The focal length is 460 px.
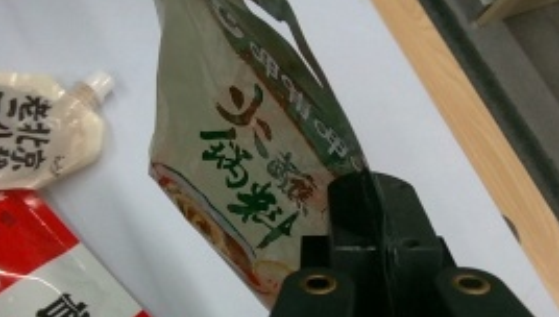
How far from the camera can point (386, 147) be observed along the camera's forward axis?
1.325ft

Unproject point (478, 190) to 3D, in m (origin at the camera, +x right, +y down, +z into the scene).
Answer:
(0.190, 0.031, 0.414)

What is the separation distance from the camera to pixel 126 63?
0.364 metres

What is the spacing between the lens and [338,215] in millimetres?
90

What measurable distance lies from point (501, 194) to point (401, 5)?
241 millimetres

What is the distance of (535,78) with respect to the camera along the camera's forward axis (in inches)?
57.96

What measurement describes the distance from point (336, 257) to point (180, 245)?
25.4cm

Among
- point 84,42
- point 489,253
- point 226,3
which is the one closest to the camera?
point 226,3

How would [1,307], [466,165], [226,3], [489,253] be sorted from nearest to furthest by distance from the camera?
[226,3]
[1,307]
[489,253]
[466,165]

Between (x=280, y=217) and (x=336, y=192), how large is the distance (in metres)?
0.050

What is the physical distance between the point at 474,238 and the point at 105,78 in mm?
329

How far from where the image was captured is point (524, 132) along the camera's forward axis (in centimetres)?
135.7

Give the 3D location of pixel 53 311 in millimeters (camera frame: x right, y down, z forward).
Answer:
(-130, 89, 272)

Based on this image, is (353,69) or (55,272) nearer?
(55,272)

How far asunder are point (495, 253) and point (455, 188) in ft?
0.225

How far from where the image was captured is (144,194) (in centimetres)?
32.6

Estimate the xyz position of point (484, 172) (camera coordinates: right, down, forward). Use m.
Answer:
(0.214, 0.014, 0.452)

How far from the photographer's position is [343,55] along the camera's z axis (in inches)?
17.06

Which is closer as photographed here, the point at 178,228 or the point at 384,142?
the point at 178,228

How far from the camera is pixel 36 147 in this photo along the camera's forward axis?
1.017 feet

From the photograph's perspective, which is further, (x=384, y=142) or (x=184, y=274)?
(x=384, y=142)

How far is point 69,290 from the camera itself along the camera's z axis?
0.280 meters

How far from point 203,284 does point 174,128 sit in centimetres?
17.4
